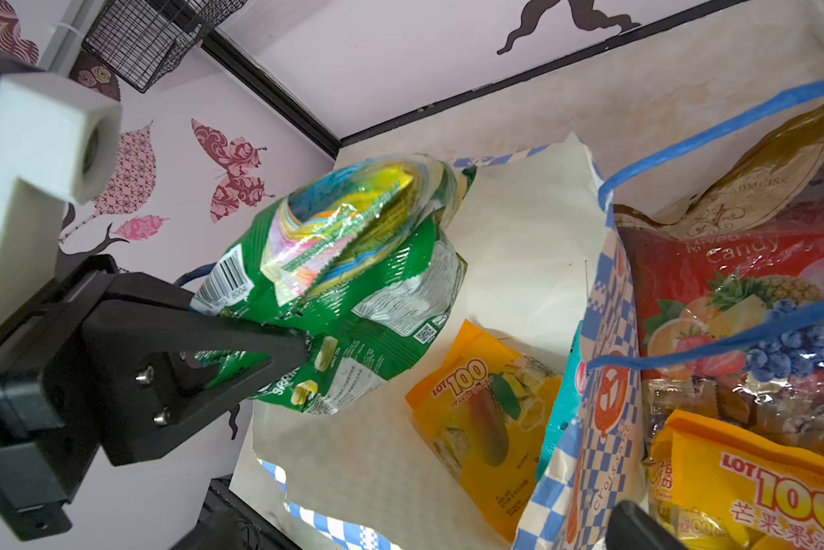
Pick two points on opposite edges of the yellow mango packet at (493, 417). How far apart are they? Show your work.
Physical size: about 13.7 cm
Edges: (454, 475), (533, 358)
Size in the image = sqrt((533 - 454)^2 + (475 - 358)^2) = 141 px
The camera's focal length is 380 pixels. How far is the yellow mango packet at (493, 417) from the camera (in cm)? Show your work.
Distance = focal length * physical size / size in the image = 380 * 13.7 / 141 = 36.9 cm
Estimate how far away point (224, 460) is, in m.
0.772
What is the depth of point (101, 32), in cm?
58.0
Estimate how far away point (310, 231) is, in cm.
14.1
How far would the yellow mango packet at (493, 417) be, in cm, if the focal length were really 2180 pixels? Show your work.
Distance = focal length * physical size / size in the image = 2180 * 13.7 / 141 = 211.8 cm
